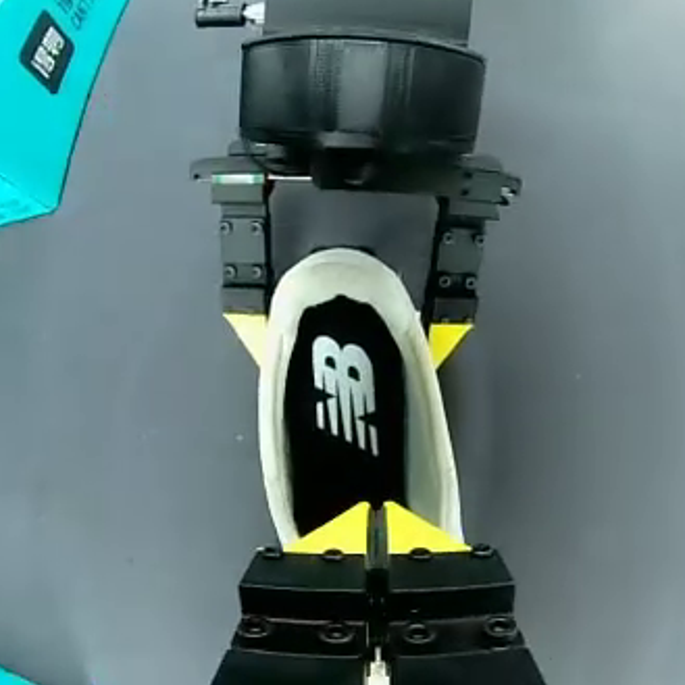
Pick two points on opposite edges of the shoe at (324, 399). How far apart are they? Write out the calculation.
Actual size ≈ 7.0 cm
Opposite edges: (258, 405), (439, 390)
Size in the image = √((439 - 258)² + (405 - 390)²) = 182 px
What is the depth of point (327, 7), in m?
0.10
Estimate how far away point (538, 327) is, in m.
0.26
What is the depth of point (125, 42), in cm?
28.0
